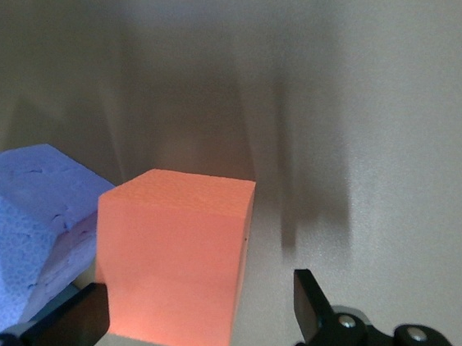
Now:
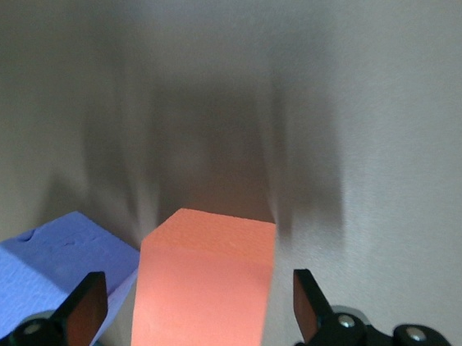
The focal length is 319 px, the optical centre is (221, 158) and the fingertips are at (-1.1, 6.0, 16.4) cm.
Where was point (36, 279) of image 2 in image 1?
out of view
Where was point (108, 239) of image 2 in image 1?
[82, 172]
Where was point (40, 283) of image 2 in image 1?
out of view
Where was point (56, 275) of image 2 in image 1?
[15, 196]
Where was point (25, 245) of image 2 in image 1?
out of view
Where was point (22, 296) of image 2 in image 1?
out of view
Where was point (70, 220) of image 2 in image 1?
[38, 151]
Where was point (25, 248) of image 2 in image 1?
out of view
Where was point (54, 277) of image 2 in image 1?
[12, 198]
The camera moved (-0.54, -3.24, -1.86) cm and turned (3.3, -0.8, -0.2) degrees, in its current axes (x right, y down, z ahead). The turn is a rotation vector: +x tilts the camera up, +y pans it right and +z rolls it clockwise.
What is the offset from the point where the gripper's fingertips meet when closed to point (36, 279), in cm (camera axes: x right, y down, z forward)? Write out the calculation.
Same point in image 1: out of view, so can't triangulate
Depth ≈ 14.5 cm
Right of the camera = (x - centre x) × depth / focal length = (36 - 221) × 14.5 / 319 = -8.4 cm
Down from the camera = (y - centre y) × depth / focal length = (279 - 158) × 14.5 / 319 = 5.5 cm
Offset = (right, down, depth) - fingertips = (-8.4, 5.5, 14.5) - (-1.1, 6.0, 16.4) = (-7.3, -0.5, -1.9) cm
Between the fingers? no
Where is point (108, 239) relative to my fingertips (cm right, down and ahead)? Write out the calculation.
Same point in image 1: (82, 172)
Lens distortion: small
With the camera's turn undone = (82, 172) rotated by (-3.3, 0.8, 0.2) degrees = (87, 190)
Shift in y = 190 - 239 = -49 px
Pixels from centre = 190 - 158 = 32 px
Depth = (focal length × move down - pixels from centre × move ahead) / shift = (319 × (-3.24) - 32 × (-1.86)) / (-49) = (-1033.56 - (-59.52)) / (-49) = -974.04 / (-49) = 19.9 cm
Right of the camera = (x - centre x) × depth / focal length = (108 - 221) × 19.9 / 319 = -7.0 cm
Down from the camera = (y - centre y) × depth / focal length = (239 - 158) × 19.9 / 319 = 5.1 cm
Offset = (right, down, depth) - fingertips = (-7.0, 5.1, 19.9) - (-1.1, 6.0, 16.4) = (-5.9, -0.9, 3.5) cm
Between the fingers? no
